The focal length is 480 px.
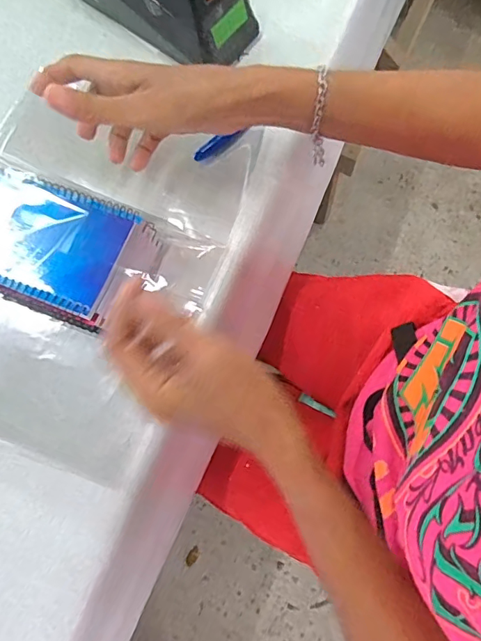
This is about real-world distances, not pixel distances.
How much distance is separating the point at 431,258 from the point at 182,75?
1003 millimetres

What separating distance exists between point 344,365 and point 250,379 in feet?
0.791

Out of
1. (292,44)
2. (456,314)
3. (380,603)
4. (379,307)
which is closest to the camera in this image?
(380,603)

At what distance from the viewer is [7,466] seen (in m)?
0.412

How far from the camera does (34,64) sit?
50.4cm

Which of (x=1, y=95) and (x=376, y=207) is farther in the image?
(x=376, y=207)

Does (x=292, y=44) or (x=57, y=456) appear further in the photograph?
(x=292, y=44)

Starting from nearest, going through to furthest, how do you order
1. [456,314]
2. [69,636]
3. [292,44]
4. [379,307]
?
[456,314], [69,636], [292,44], [379,307]

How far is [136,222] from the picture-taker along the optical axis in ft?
1.281

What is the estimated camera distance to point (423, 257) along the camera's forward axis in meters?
1.170

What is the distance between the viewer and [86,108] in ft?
1.053

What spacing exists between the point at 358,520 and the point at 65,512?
22.6 cm

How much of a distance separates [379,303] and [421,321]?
0.177 feet

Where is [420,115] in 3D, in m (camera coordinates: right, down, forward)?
(0.127, -0.145, 0.309)

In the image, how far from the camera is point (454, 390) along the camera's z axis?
0.265m

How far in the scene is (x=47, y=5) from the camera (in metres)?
0.509

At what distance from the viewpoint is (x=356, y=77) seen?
30.6 centimetres

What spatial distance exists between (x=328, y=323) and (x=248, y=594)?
80.7cm

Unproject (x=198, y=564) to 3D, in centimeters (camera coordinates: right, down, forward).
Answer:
(-8.1, 52.8, 111.9)

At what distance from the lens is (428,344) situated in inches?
13.98

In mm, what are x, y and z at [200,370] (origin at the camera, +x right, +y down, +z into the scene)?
(-22, 29, 298)

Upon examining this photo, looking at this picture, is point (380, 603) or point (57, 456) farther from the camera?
point (57, 456)

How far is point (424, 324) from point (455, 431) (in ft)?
0.847
